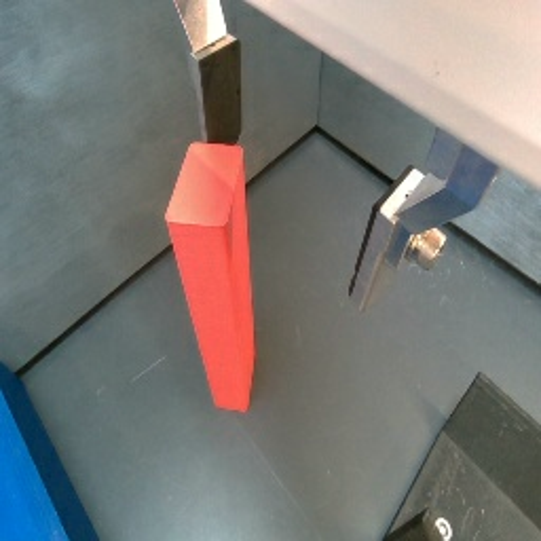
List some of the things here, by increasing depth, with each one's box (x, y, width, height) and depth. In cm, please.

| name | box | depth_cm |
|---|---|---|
| red rectangular block | [165, 144, 89, 268] | 13.3 |
| black plastic part | [190, 36, 51, 108] | 14.5 |
| blue block | [0, 363, 97, 178] | 17.6 |
| black plastic part | [385, 374, 156, 167] | 21.9 |

